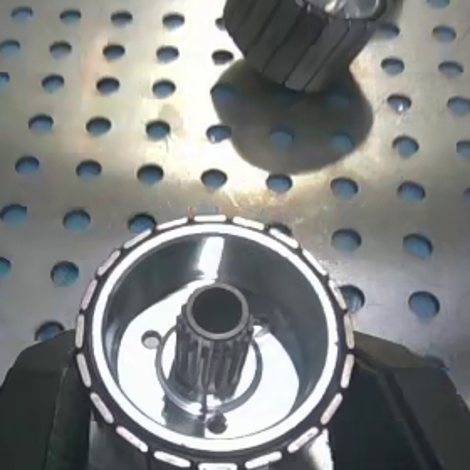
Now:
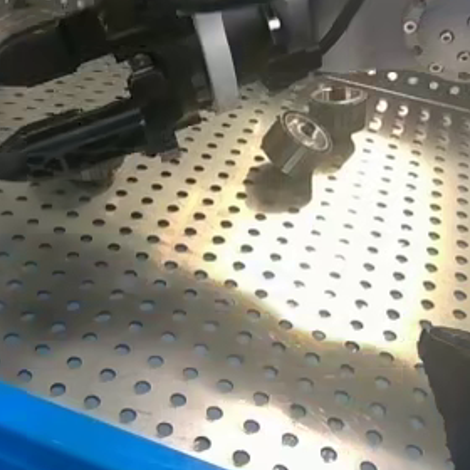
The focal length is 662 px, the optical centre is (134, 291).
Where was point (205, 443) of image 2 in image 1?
out of view
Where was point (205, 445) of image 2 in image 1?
out of view
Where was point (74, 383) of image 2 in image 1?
out of view
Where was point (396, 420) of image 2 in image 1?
out of view
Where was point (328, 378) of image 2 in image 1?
out of view
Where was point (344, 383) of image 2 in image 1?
out of view
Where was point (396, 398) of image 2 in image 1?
out of view
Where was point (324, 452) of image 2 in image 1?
out of view
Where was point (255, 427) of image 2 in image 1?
out of view
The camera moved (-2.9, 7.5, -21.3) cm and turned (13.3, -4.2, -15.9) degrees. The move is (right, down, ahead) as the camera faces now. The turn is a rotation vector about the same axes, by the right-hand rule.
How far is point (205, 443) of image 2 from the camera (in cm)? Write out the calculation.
Same point in image 1: out of view, so can't triangulate
Estimated depth ≈ 24.7 cm
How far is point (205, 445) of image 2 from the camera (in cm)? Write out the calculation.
Same point in image 1: out of view, so can't triangulate
Estimated depth ≈ 24.7 cm
